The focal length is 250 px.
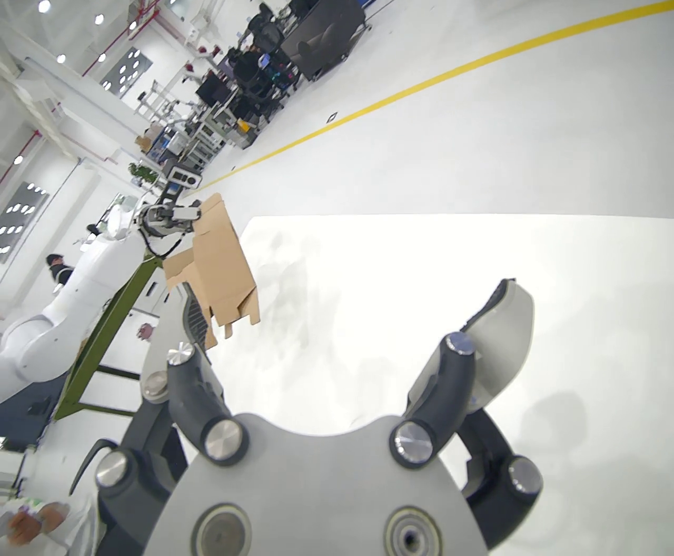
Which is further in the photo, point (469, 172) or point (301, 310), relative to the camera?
point (469, 172)

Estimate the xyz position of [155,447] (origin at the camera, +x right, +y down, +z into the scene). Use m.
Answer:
(-0.051, 0.054, 0.067)

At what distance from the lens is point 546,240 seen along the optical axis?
9.89 inches

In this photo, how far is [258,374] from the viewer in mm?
469

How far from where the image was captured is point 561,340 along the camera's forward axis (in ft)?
0.687

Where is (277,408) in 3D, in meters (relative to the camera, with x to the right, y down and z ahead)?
(-0.091, 0.241, 0.400)

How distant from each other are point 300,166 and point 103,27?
18.948 ft

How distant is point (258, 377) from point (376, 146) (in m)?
1.704

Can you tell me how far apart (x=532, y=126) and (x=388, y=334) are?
1.231 meters

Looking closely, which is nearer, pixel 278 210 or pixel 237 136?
pixel 278 210

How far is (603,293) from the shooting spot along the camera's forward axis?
0.202 meters

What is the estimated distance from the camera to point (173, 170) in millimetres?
503

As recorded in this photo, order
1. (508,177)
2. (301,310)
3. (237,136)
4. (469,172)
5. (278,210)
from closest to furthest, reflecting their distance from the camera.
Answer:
(301,310)
(508,177)
(469,172)
(278,210)
(237,136)

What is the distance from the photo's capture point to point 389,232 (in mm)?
407

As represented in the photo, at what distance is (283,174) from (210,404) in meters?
2.833

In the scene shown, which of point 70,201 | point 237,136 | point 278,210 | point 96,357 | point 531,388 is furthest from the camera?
point 70,201

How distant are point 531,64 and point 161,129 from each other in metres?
5.456

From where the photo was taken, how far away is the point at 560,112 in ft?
3.126

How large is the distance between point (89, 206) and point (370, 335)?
6528 mm

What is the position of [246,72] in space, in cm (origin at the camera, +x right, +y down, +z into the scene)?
(-129.8, -283.0, 367.2)

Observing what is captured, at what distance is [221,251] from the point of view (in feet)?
1.329

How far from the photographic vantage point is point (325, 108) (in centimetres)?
277.2
